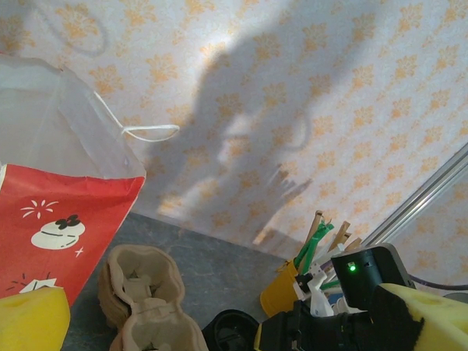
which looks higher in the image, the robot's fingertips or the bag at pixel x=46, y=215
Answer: the bag at pixel x=46, y=215
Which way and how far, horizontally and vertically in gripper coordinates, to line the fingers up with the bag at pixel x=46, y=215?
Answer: 12.6cm left and 4.3cm down
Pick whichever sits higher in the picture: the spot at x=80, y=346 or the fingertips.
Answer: the fingertips
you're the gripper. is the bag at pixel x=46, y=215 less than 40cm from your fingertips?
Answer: yes
